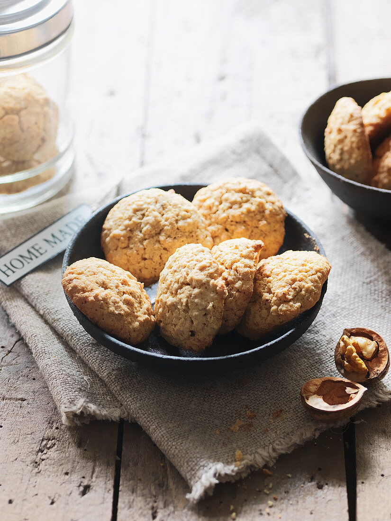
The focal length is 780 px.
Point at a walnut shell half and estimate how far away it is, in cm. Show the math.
Location: (331, 398)
Endpoints: (301, 399), (361, 397)
Size in the image = sqrt((361 - 301)^2 + (399 - 397)^2) = 60 px
True size: about 3.7 cm
Distance = focal length * true size / size in the image = 780 * 3.7 / 60 = 48.1 cm
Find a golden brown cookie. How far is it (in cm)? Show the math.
Location: (150, 232)
Endpoints: (103, 250), (198, 213)
Size in the image = sqrt((198 - 103)^2 + (250 - 213)^2) = 102 px
True size: about 6.8 cm
Distance = focal length * true size / size in the image = 780 * 6.8 / 102 = 52.0 cm
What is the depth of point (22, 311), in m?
0.549
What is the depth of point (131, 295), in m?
0.487
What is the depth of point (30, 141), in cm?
61.0
